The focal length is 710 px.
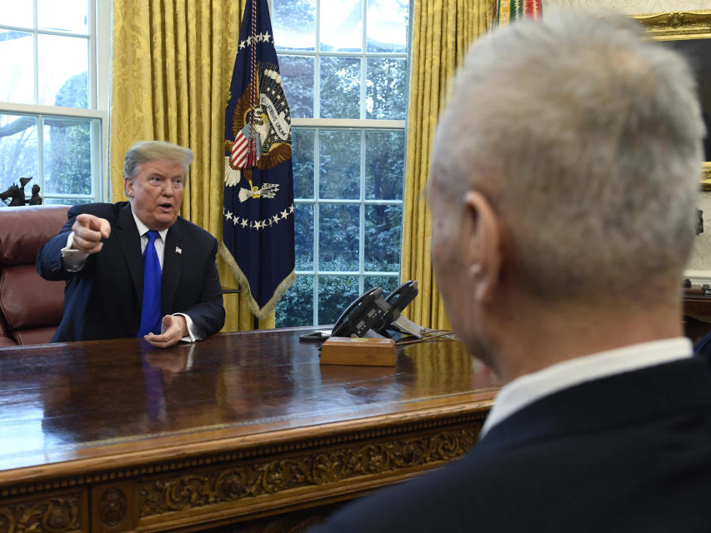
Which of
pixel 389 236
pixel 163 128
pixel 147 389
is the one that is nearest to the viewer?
pixel 147 389

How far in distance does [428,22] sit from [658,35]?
5.69ft

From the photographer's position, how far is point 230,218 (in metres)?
4.76

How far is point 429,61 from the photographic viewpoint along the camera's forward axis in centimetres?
506

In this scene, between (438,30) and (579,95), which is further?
(438,30)

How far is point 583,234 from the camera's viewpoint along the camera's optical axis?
0.60 metres

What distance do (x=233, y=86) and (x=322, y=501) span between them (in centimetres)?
350

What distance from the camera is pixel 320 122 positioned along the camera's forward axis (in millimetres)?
5277

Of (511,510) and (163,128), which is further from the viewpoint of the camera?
(163,128)

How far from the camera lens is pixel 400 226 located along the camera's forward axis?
217 inches

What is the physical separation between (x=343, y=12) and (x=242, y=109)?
1.26m

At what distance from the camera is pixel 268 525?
1.69m

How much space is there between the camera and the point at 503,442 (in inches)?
24.1

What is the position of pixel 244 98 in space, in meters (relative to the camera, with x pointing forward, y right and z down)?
(4.70, -0.73, -1.11)

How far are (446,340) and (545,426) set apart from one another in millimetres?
2295

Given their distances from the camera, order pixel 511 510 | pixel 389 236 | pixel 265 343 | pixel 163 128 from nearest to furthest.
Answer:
pixel 511 510 → pixel 265 343 → pixel 163 128 → pixel 389 236

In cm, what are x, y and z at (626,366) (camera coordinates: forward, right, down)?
(61, 23, 9)

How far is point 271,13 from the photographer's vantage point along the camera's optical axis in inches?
204

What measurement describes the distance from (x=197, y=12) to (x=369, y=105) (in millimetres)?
1441

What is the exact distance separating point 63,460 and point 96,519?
15 cm

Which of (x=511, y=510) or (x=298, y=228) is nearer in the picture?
(x=511, y=510)

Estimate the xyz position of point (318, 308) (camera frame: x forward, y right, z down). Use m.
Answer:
(5.44, -0.28, 0.32)

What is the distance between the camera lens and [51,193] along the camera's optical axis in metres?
4.69
